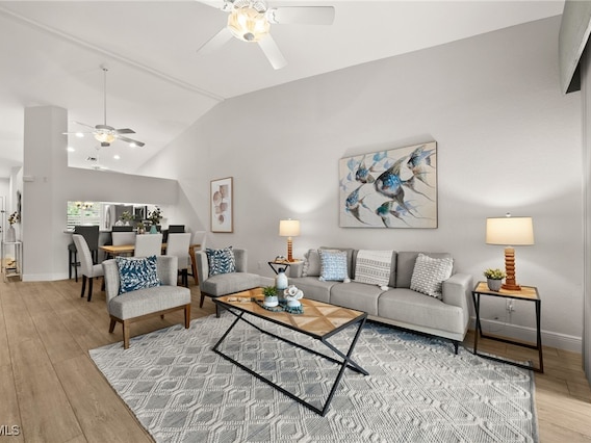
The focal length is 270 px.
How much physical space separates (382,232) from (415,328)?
1369 millimetres

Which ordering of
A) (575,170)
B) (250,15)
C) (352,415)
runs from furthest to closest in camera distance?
(575,170) > (250,15) > (352,415)

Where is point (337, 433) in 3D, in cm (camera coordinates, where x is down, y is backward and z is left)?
(122, -159, -24)

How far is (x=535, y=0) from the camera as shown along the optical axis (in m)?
2.70

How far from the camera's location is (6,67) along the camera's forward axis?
4010mm

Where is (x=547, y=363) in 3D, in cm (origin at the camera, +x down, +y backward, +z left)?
(124, -251, -219)

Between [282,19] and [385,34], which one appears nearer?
[282,19]

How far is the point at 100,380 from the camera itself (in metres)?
2.01

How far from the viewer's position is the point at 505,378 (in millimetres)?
2222

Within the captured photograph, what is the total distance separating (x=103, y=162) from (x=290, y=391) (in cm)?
966

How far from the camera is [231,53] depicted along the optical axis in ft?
12.8

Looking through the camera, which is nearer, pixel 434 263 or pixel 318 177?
pixel 434 263

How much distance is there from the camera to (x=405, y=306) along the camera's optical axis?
2812 millimetres

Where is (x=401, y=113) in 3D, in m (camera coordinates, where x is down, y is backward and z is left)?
(-1.41, -3.67, -1.37)

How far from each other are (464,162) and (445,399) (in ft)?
8.13

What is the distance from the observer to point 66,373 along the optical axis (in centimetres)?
207

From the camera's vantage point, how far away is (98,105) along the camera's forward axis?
541cm

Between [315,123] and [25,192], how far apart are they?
581 centimetres

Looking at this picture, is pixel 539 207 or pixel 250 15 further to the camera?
pixel 539 207

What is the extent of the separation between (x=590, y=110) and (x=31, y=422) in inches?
170

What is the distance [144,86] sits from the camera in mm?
4889

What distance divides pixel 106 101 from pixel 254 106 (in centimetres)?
298

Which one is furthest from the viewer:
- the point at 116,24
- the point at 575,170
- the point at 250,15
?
the point at 116,24
